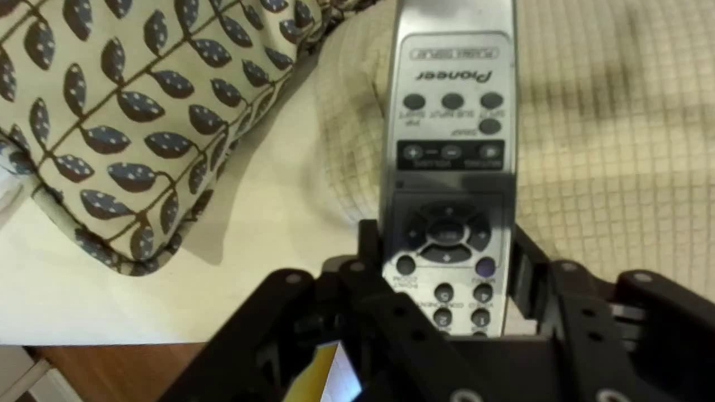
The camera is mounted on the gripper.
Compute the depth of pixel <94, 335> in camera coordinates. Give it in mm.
About 335 mm.
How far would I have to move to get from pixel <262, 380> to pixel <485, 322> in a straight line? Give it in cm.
I get 9.4 cm.
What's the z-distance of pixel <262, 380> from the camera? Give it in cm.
It's 8.3 cm away.
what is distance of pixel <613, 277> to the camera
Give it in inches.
The camera is 8.0 in from pixel <613, 277>.
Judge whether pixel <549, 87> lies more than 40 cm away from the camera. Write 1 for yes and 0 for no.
0
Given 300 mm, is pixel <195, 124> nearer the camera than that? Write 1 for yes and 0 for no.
1
